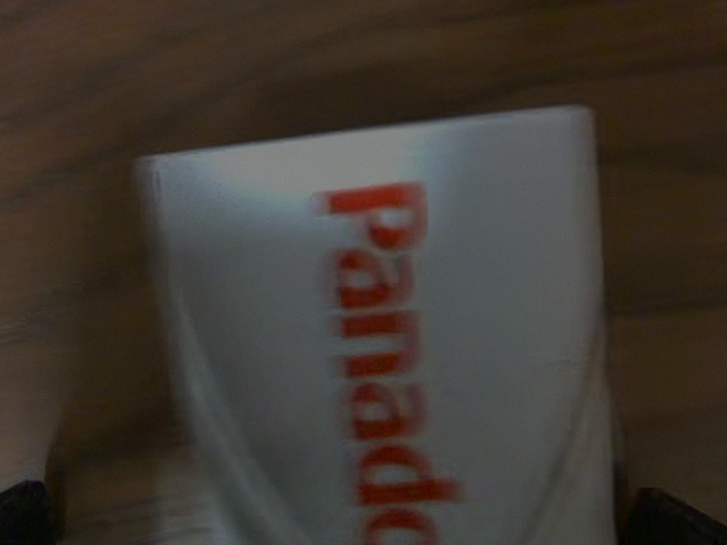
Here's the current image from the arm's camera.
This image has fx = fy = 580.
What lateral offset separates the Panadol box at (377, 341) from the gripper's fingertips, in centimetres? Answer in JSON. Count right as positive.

{"right_cm": 0.6}

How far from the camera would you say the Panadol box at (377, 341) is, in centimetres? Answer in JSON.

{"estimate_cm": 8.0}

